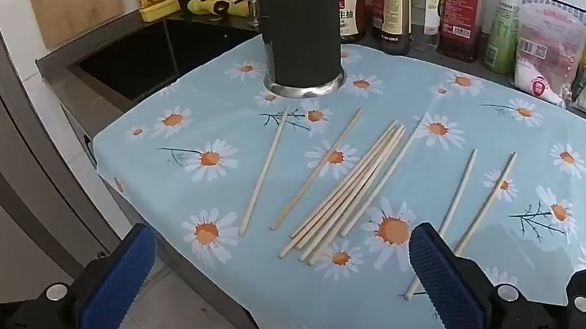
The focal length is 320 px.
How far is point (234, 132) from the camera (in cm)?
37.0
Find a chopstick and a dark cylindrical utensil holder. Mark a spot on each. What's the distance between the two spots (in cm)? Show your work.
Chopstick: pixel (277, 136), depth ≈ 35.2 cm
Dark cylindrical utensil holder: pixel (300, 25), depth ≈ 36.4 cm
Offset across the image ≈ 13.6 cm
Depth offset = 36.4 − 35.2 = 1.2 cm
Distance = √(offset across the image² + depth offset²) = √(13.6² + 1.2²) = 13.7 cm
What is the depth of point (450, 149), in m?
0.309
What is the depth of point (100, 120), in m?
0.436
